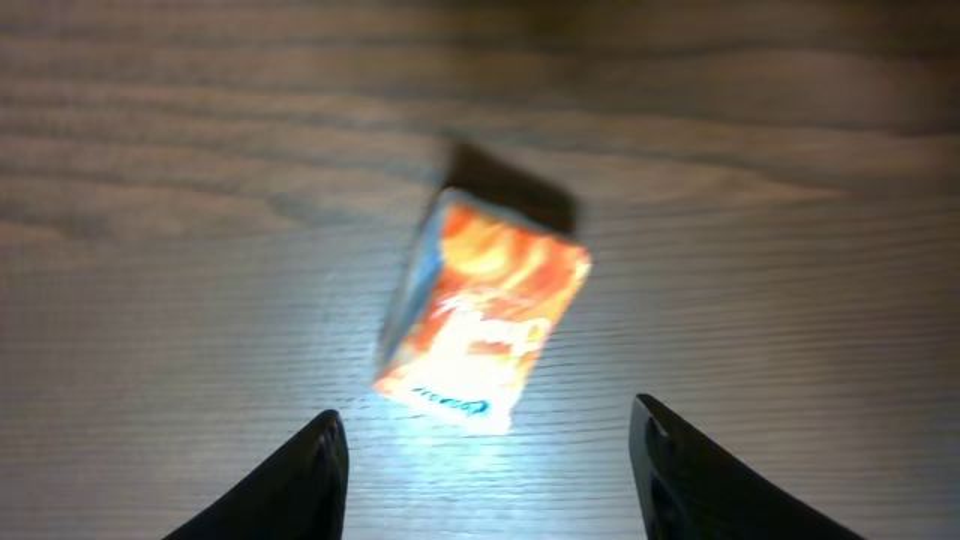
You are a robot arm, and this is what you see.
Only counting the approach direction, the orange snack packet at (498, 272) is forward of the fingertip plane by 0.067 m.
Aligning the claw with the orange snack packet at (498, 272) in the gripper's own frame takes 0.007 m right and 0.006 m up.
